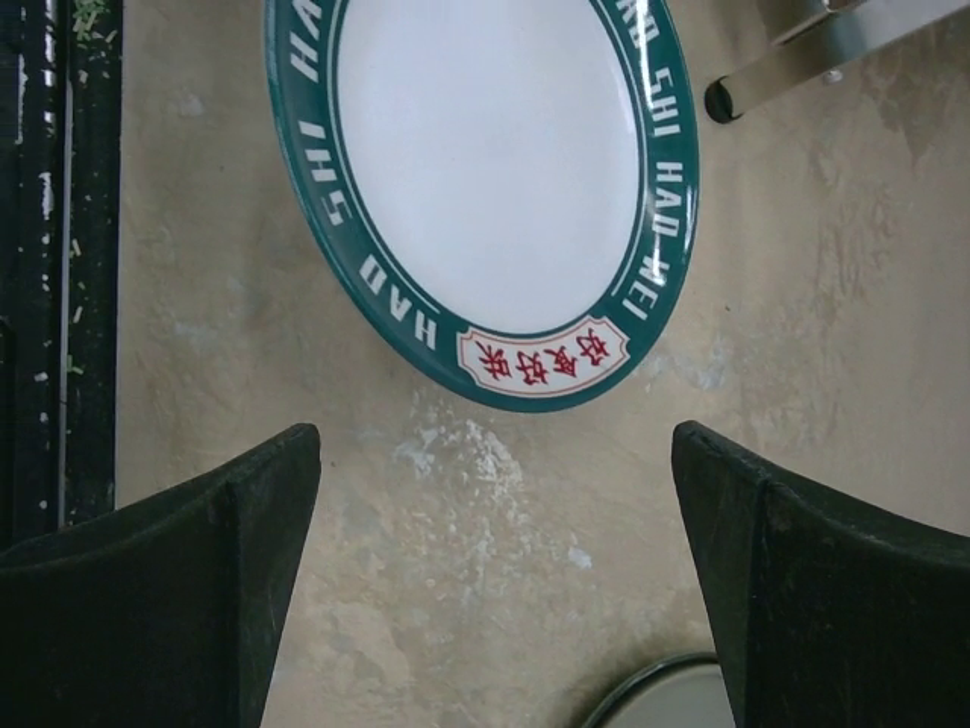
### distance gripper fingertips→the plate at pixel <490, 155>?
12.5 centimetres

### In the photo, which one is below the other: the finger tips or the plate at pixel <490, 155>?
the finger tips

